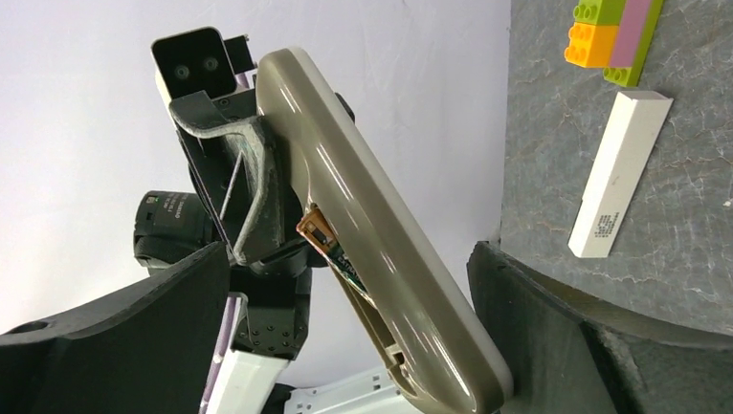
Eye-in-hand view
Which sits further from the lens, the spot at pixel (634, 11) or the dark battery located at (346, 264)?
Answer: The spot at pixel (634, 11) is further.
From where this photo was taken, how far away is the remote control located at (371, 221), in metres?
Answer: 0.118 metres.
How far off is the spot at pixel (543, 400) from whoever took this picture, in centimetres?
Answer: About 9.4 centimetres.
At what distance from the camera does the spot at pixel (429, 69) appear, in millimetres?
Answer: I'd say 674 millimetres.
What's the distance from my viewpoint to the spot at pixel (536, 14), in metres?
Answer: 0.511 metres or so.
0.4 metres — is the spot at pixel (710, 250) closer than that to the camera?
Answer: Yes.
